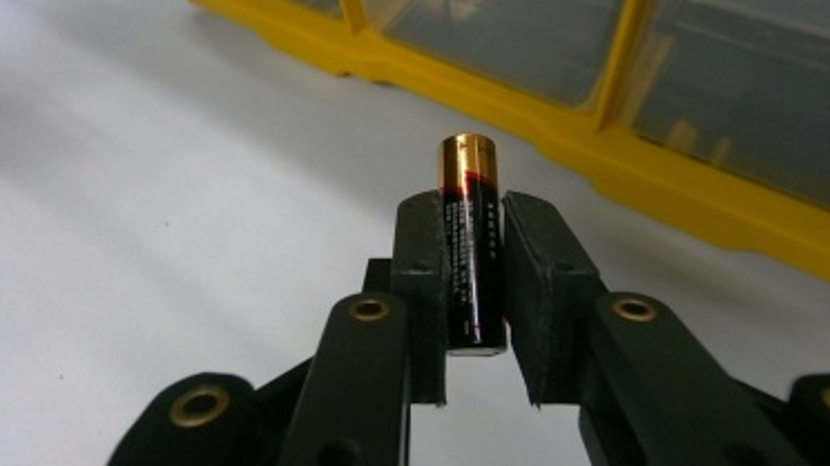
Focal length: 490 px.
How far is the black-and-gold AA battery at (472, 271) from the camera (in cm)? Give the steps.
Actual size ≈ 4.1 cm
Opposite edges: (466, 134), (477, 352)
Size in pixels = √((477 − 466)² + (352 − 134)²) = 218 px
Distance from the camera = focal length × actual size ÷ size in pixels = 490 × 4.1 ÷ 218 = 9.2 cm
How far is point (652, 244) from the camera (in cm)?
18.1
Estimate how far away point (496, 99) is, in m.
0.199
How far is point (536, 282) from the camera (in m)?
0.074
